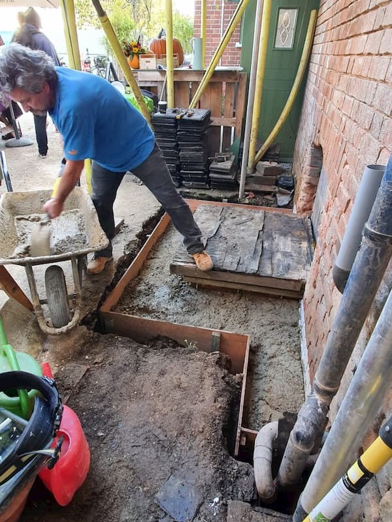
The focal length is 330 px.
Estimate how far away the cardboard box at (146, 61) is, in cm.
532.4
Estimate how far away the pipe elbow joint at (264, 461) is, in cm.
140.7
